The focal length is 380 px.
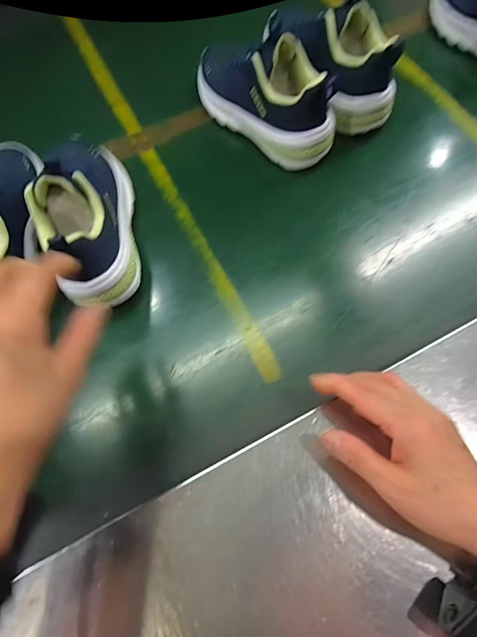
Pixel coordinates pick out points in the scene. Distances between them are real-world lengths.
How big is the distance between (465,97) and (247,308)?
1.383 ft

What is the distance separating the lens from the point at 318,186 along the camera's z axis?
43.4 cm

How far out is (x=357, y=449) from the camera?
26.0 centimetres

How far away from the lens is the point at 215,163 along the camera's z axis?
0.456 m

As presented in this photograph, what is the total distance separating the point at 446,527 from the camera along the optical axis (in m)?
0.233

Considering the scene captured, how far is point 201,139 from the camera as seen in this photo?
18.50 inches

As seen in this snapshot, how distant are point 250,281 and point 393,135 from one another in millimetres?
247

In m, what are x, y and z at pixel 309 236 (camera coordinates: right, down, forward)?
(0.077, -0.088, 0.414)

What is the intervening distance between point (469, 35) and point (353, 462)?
53.1 centimetres

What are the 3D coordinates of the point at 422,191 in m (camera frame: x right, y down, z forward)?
(0.198, -0.137, 0.413)

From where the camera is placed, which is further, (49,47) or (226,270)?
(49,47)

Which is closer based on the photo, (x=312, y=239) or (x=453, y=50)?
(x=312, y=239)

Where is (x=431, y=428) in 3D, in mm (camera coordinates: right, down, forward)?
(122, 69, 242)

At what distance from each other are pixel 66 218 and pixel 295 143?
0.809 feet

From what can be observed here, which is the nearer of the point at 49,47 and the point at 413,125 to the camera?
the point at 413,125

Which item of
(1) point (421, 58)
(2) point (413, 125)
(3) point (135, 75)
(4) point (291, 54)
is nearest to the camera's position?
(4) point (291, 54)

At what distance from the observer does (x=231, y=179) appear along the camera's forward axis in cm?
44.6

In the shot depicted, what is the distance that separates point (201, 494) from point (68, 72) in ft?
2.794

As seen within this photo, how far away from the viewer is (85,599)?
27.2 cm

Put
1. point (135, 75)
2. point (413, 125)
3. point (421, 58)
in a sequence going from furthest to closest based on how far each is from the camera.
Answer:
point (135, 75), point (421, 58), point (413, 125)

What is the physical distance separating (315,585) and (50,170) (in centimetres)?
37.7

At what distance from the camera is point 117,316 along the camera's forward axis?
1.268 feet

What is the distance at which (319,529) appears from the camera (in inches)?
11.10
